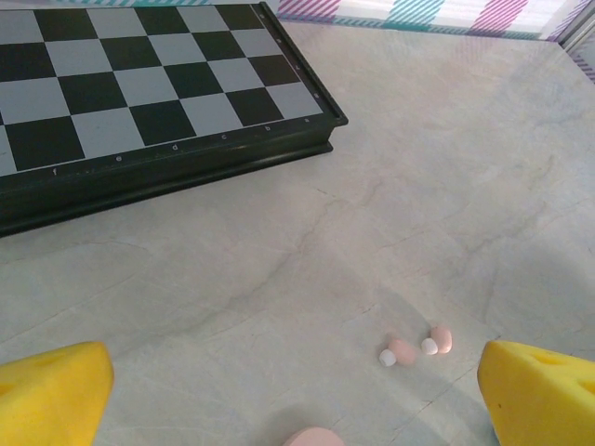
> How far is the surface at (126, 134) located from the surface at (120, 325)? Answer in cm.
Approximately 13.5 cm
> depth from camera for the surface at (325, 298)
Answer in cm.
Approximately 28.9 cm
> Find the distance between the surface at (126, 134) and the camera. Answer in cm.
Approximately 26.5 cm
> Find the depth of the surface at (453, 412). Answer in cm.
Approximately 27.2 cm
